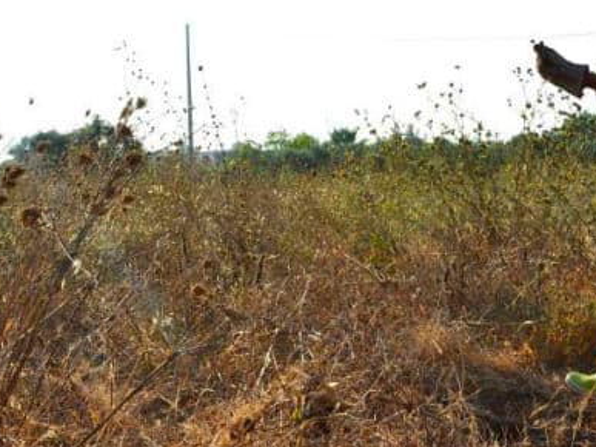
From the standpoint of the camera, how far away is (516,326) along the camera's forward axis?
4.13 metres

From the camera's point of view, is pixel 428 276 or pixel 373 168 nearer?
pixel 428 276

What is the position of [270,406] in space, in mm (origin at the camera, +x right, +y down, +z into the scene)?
(-66, 439, 2463)

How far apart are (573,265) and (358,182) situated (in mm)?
1596

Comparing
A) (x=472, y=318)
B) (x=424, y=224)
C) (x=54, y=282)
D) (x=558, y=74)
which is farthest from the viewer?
(x=424, y=224)

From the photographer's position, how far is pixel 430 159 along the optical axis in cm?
525

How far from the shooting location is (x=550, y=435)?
3.17 meters

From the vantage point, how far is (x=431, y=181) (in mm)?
5083

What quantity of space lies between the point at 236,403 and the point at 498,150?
2.93 metres

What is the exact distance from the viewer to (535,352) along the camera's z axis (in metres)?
3.98

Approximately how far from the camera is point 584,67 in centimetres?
298

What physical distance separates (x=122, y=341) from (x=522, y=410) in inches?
55.8

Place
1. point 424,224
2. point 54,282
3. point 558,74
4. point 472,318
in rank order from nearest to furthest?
point 54,282, point 558,74, point 472,318, point 424,224

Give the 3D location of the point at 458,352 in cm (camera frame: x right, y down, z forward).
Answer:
(60, 48, 379)

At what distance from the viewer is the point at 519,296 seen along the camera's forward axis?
422 centimetres

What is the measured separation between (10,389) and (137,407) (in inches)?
22.2

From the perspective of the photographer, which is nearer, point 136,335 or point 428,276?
point 136,335

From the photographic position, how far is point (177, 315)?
368 centimetres

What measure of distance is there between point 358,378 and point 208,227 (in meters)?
2.48

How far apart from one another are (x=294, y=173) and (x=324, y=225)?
1.39 meters

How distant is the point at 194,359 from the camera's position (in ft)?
10.3

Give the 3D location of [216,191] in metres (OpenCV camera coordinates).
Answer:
(-0.42, -0.17, 5.40)

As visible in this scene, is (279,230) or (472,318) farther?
(279,230)
